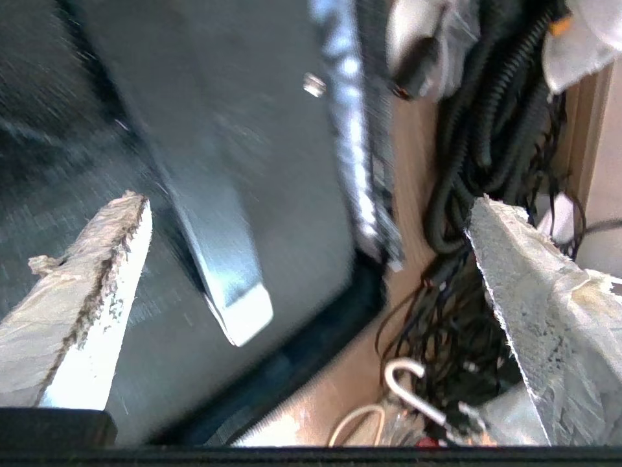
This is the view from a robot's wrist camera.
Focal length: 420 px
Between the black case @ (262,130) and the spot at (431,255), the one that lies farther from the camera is the spot at (431,255).
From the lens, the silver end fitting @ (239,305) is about 19.6 centimeters away.
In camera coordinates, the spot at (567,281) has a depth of 9.2 centimeters.
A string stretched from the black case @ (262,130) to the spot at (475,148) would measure 39.7 centimeters.
